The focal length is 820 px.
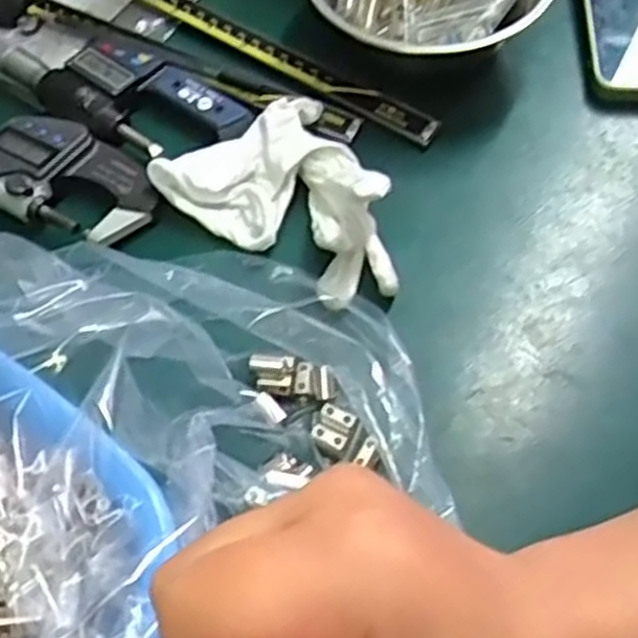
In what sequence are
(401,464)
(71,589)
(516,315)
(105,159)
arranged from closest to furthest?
(71,589), (401,464), (516,315), (105,159)

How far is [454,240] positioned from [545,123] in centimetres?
8.6

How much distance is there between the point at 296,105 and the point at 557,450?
0.20 meters

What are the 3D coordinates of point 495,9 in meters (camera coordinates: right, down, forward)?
(0.090, -0.158, 0.416)

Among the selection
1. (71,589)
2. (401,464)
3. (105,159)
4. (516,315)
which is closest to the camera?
(71,589)

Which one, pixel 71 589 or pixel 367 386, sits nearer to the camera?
pixel 71 589

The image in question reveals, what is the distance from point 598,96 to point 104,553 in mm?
334

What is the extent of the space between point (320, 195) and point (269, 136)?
3.7 centimetres

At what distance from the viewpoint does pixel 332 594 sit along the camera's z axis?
15.7cm

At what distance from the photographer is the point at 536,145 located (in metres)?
0.41

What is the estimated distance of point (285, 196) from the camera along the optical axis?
386 millimetres

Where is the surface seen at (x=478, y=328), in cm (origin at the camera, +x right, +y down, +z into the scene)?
(7.1, 0.4, 36.7)

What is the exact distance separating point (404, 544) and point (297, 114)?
0.28 meters

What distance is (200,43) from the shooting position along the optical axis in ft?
1.50

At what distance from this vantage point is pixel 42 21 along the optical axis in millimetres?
467

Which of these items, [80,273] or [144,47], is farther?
[144,47]

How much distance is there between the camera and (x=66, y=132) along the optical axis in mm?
407

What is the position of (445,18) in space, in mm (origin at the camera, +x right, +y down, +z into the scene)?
(65, -156, 421)

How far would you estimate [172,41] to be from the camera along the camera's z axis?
1.516 feet

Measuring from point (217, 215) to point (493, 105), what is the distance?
0.17m

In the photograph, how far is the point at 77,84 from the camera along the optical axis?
42.5 centimetres

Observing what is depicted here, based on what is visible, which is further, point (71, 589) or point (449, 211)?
point (449, 211)

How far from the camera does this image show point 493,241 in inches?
15.21
